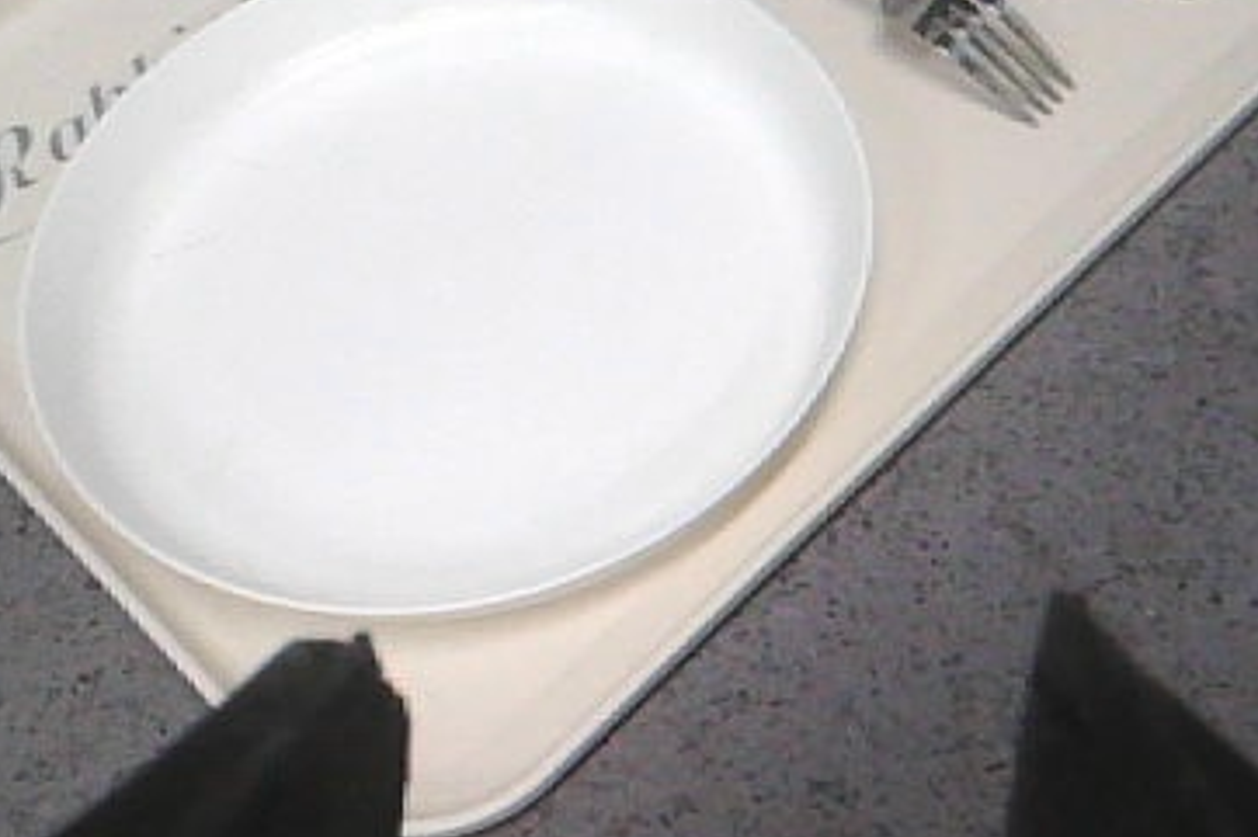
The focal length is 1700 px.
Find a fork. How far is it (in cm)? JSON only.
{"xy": [940, 5], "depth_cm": 39.7}
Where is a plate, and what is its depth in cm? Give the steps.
Location: (446, 276)
Endpoints: (27, 323), (870, 229)
Span in pixels = √((870 − 27)² + (323 − 229)²) = 848 px
Actual span ≈ 18.0 cm
Distance = focal length × actual span ÷ span in pixels = 1700 × 18.0 ÷ 848 = 36.1 cm
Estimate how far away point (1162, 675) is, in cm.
31.5
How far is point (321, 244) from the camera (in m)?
0.389
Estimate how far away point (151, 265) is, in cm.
38.7
